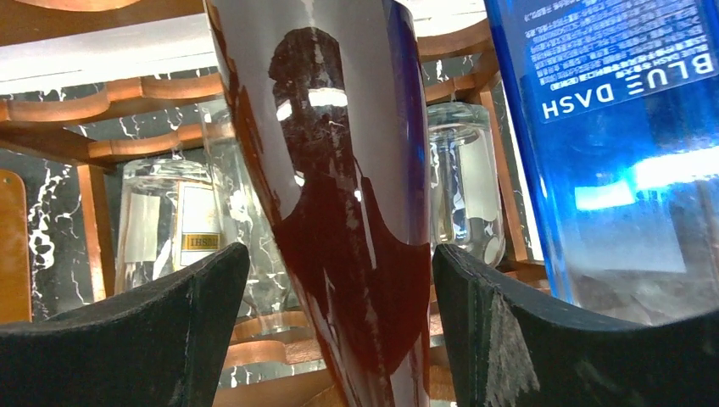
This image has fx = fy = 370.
(1) To get my fingers lined up with the blue bottle seen at x=607, y=61, which way and how far do I move sideways? Tell me briefly.
Solution: Best guess: 8 cm right.
(2) Depth of the blue bottle seen at x=607, y=61 from the viewer? Answer in a sentence.
Solution: That's 11 cm.
